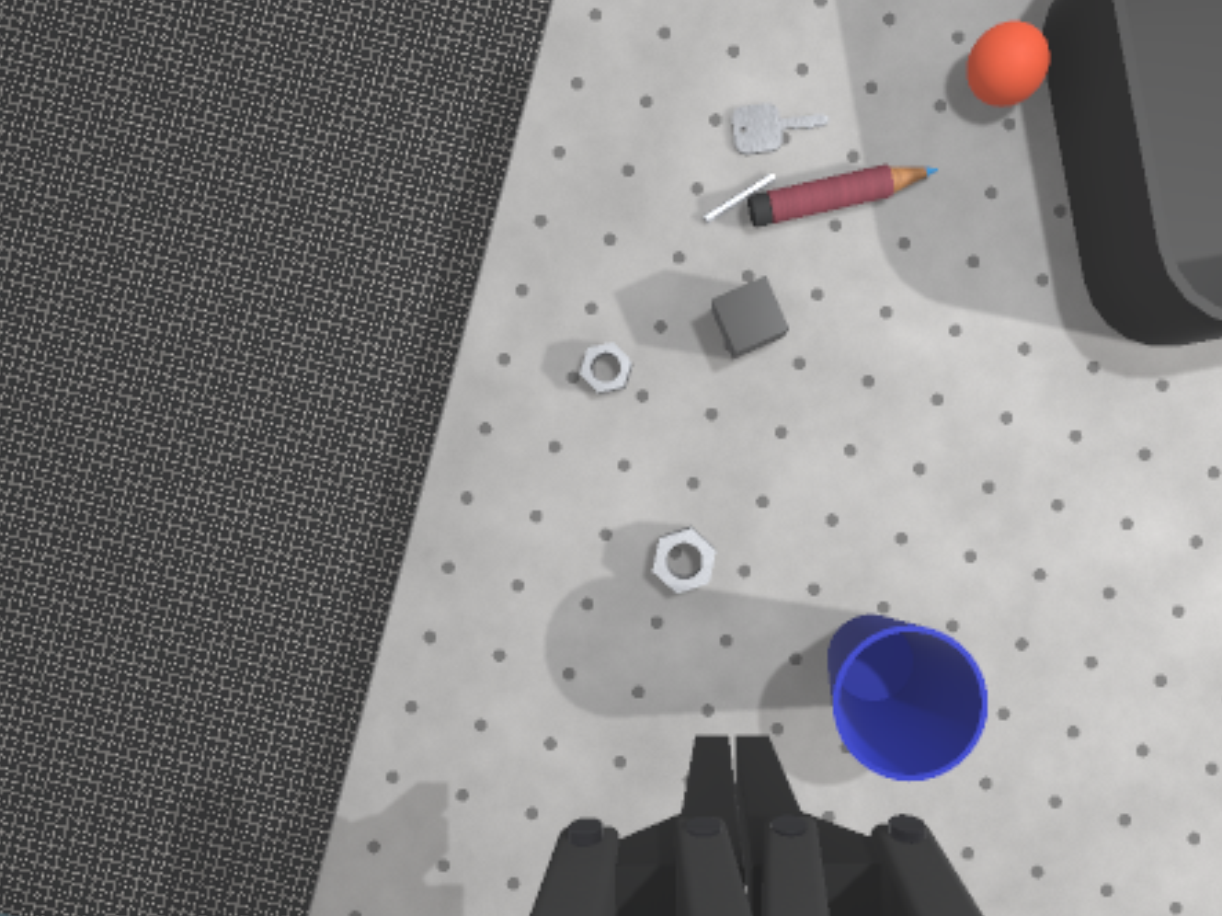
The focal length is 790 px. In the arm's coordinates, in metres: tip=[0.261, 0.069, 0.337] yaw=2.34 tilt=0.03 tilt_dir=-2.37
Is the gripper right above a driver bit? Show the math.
Driver bit: at (740, 197)
Going straight down, the gripper lands at: (706, 556)
Error right in the picture ≈ 0.021 m
Error up in the picture ≈ 0.203 m
Picture right, in the arm's axes = (cos(yaw), sin(yaw)) = (cos(2.34), sin(2.34)) = (-0.696, 0.718)
Picture up, in the arm's axes = (-sin(yaw), cos(yaw)) = (-0.718, -0.696)
Move = error right × picture right + error up × picture up = 0.021 × (-0.696, 0.718) + 0.203 × (-0.718, -0.696) = (-0.160, -0.126) m
Target = tip + move = (0.261, 0.069) + (-0.160, -0.126) = (0.101, -0.057) m
Length of the move = √((-0.160)² + (-0.126)²) = 0.204 m
Lined up (within 0.02 m)? 0.204 ≥ 0.02, so no
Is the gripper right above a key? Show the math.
Key: at (768, 128)
Going straight down, the gripper lands at: (706, 556)
Error right in the picture ≈ 0.038 m
Error up in the picture ≈ 0.243 m
Picture right, in the arm's axes = (cos(yaw), sin(yaw)) = (cos(2.34), sin(2.34)) = (-0.696, 0.718)
Picture up, in the arm's axes = (-sin(yaw), cos(yaw)) = (-0.718, -0.696)
Move = error right × picture right + error up × picture up = 0.038 × (-0.696, 0.718) + 0.243 × (-0.718, -0.696) = (-0.201, -0.142) m
Target = tip + move = (0.261, 0.069) + (-0.201, -0.142) = (0.060, -0.073) m
Length of the move = √((-0.201)² + (-0.142)²) = 0.246 m
Lined up (within 0.02 m)? 0.246 ≥ 0.02, so no
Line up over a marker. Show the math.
Marker: at (831, 194)
Going straight down, the gripper lands at: (706, 556)
Error right in the picture ≈ 0.072 m
Error up in the picture ≈ 0.199 m
Picture right, in the arm's axes = (cos(yaw), sin(yaw)) = (cos(2.34), sin(2.34)) = (-0.696, 0.718)
Picture up, in the arm's axes = (-sin(yaw), cos(yaw)) = (-0.718, -0.696)
Move = error right × picture right + error up × picture up = 0.072 × (-0.696, 0.718) + 0.199 × (-0.718, -0.696) = (-0.193, -0.087) m
Target = tip + move = (0.261, 0.069) + (-0.193, -0.087) = (0.068, -0.018) m
Length of the move = √((-0.193)² + (-0.087)²) = 0.212 m
Lined up before the move (within 0.02 m)? 0.212 ≥ 0.02, so no
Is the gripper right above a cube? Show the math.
Cube: at (748, 318)
Going straight down, the gripper lands at: (706, 556)
Error right in the picture ≈ 0.024 m
Error up in the picture ≈ 0.128 m
Picture right, in the arm's axes = (cos(yaw), sin(yaw)) = (cos(2.34), sin(2.34)) = (-0.696, 0.718)
Picture up, in the arm's axes = (-sin(yaw), cos(yaw)) = (-0.718, -0.696)
Move = error right × picture right + error up × picture up = 0.024 × (-0.696, 0.718) + 0.128 × (-0.718, -0.696) = (-0.109, -0.072) m
Target = tip + move = (0.261, 0.069) + (-0.109, -0.072) = (0.152, -0.003) m
Length of the move = √((-0.109)² + (-0.072)²) = 0.131 m
Lined up (within 0.02 m)? 0.131 ≥ 0.02, so no
